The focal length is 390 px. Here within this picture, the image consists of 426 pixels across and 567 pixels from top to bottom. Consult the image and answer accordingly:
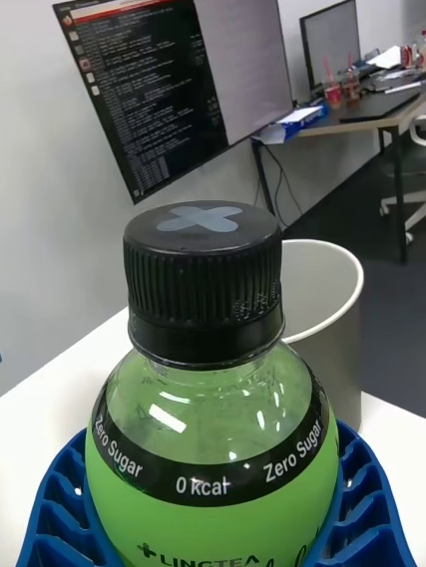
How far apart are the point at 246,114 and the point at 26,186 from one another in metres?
1.035

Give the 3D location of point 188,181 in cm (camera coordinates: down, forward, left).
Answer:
(-53.4, 207.6, 13.1)

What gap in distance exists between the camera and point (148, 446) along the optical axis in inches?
3.59

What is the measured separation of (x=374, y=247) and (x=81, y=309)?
63.36 inches

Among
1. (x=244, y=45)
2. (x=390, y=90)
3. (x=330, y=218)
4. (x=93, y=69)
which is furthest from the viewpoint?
(x=330, y=218)

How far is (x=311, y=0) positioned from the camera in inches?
94.13

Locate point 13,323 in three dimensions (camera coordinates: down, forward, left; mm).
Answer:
(165, 1605, 821)

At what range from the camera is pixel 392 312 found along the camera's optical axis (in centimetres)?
171.6

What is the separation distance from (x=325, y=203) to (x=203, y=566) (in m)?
2.993

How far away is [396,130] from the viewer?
5.508 ft

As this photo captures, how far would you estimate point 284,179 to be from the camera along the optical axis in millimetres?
2587

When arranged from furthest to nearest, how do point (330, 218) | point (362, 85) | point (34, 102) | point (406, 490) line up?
1. point (330, 218)
2. point (362, 85)
3. point (34, 102)
4. point (406, 490)

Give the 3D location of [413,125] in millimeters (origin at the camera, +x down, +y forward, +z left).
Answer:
(-783, 1926, -989)

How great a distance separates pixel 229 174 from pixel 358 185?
1.238 metres

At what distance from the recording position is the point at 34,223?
1.598 metres

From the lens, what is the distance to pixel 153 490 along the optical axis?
0.088 metres

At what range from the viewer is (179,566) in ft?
0.290

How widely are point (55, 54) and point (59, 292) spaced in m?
0.950

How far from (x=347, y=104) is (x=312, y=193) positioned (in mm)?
804

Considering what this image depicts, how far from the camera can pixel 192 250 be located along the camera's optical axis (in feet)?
0.262

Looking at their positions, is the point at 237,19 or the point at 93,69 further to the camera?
the point at 237,19

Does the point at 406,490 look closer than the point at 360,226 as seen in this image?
Yes

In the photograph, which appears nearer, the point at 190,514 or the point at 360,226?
the point at 190,514
